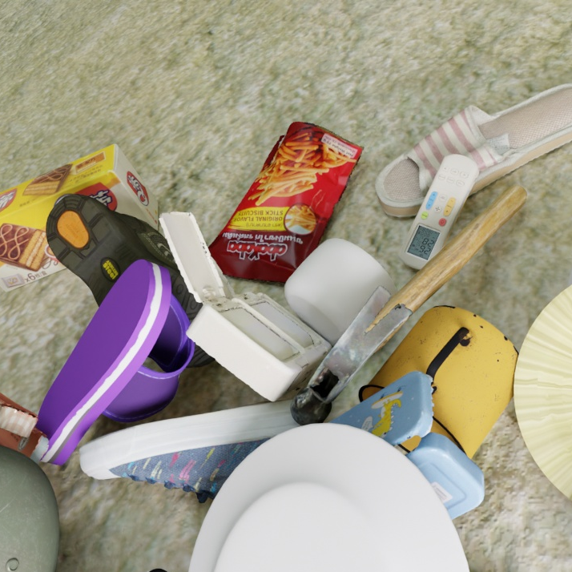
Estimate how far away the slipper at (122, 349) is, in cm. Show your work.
Opposite edges: (166, 270), (49, 463)
Physical span across the line of sight ≈ 21.4 cm
Span in the image = √((166 - 49)² + (463 - 270)²) = 226 px
Focal length ≈ 740 px
Distance = focal length × physical span / span in the image = 740 × 21.4 / 226 = 70.1 cm
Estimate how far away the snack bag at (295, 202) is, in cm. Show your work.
Opposite edges: (334, 134), (240, 278)
Physical span across the line of sight ≈ 20.2 cm
Span in the image = √((334 - 240)² + (278 - 134)²) = 172 px
Distance = focal length × physical span / span in the image = 740 × 20.2 / 172 = 86.9 cm
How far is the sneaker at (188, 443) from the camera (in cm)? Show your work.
Opposite edges: (79, 461), (296, 426)
Physical span across the line of sight ≈ 19.3 cm
Span in the image = √((296 - 79)² + (461 - 426)²) = 220 px
Distance = focal length × physical span / span in the image = 740 × 19.3 / 220 = 64.9 cm
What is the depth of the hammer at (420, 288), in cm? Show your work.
Opposite edges: (515, 185), (296, 423)
Physical span across the line of sight ≈ 28.0 cm
Span in the image = √((515 - 296)² + (423 - 185)²) = 323 px
Distance = focal length × physical span / span in the image = 740 × 28.0 / 323 = 64.1 cm
